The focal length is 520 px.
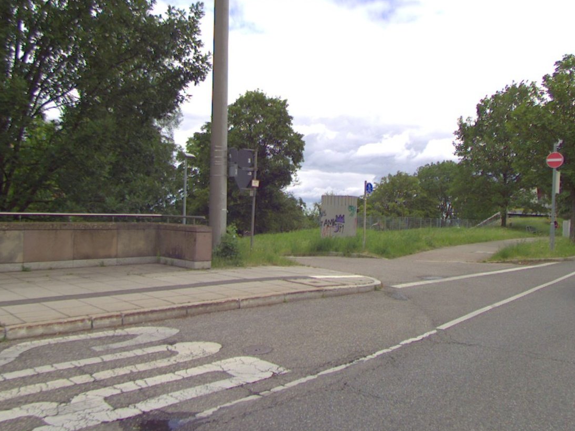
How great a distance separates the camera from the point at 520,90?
157ft

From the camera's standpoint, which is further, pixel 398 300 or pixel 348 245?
pixel 348 245

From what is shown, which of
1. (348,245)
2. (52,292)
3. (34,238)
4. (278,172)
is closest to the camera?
(52,292)

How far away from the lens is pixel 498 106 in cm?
4701

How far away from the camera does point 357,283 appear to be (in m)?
10.0

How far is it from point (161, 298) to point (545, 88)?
24.6 metres

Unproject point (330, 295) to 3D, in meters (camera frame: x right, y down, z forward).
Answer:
(0.75, 1.37, 9.30)

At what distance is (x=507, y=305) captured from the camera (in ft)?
29.9

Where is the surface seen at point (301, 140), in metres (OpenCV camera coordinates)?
(1.14, -6.31, 45.62)

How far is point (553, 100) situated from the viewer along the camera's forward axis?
26.1 m

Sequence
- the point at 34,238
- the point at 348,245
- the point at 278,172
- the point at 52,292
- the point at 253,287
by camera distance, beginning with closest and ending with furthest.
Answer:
the point at 52,292, the point at 253,287, the point at 34,238, the point at 348,245, the point at 278,172

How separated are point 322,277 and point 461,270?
18.8 ft

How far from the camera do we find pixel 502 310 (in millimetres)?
8594

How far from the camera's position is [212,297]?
302 inches

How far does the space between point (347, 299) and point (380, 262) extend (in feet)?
23.6

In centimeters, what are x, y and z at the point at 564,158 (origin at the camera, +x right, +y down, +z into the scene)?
(1251, -250, 2433)

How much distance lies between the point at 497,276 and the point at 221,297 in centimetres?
891

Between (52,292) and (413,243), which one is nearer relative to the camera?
(52,292)

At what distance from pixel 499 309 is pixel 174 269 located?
6.03m

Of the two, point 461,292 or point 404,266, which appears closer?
point 461,292

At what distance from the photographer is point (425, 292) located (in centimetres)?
1029

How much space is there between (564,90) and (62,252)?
23098 millimetres

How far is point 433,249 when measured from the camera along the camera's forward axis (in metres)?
21.8
